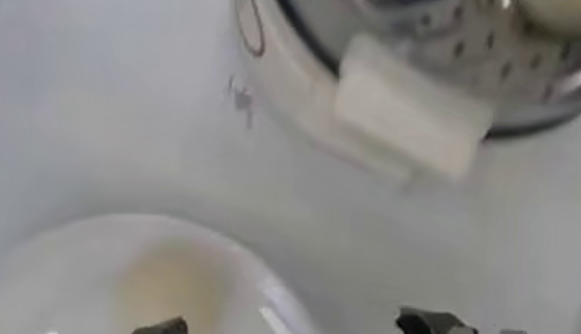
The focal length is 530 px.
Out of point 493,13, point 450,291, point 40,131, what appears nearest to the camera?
point 493,13

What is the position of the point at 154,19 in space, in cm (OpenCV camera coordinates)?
(-11.8, -12.6, 45.7)

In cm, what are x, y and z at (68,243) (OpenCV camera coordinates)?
(-17.3, 6.0, 39.8)

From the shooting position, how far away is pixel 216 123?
45.5 cm

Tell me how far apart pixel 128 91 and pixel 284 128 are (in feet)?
0.445

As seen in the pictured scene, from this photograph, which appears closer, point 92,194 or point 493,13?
point 493,13

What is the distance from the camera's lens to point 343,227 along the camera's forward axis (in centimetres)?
46.6

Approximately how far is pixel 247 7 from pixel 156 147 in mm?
136

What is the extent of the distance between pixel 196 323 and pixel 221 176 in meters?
0.123

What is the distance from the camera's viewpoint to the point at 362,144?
1.354 ft

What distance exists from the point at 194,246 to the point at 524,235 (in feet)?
1.028

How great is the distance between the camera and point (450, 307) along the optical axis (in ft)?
1.567

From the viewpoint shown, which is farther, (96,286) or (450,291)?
(450,291)

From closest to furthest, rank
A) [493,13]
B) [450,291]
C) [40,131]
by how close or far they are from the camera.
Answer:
[493,13] < [40,131] < [450,291]

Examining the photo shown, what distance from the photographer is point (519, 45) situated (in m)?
0.359

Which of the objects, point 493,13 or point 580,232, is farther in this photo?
point 580,232

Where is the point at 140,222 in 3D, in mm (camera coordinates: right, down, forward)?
(-120, 45, 412)

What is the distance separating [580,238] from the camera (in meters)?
0.522

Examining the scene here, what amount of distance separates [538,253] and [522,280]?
1.26 inches

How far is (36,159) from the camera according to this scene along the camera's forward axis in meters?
0.412

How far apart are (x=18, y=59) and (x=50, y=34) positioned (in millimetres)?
33

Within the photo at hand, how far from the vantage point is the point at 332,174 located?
0.472 metres

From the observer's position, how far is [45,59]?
42.8 centimetres
